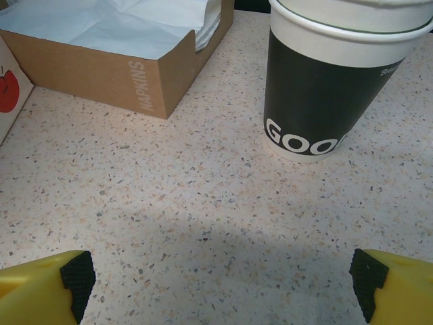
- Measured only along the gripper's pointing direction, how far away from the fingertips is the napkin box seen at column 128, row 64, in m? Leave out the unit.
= 0.150
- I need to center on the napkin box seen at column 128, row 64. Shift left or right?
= left
